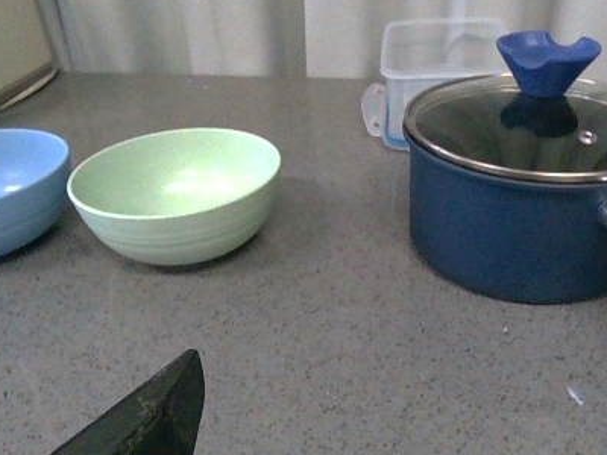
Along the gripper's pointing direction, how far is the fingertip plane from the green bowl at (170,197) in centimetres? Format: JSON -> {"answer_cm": 31.6}
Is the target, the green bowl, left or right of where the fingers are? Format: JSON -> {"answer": "left"}
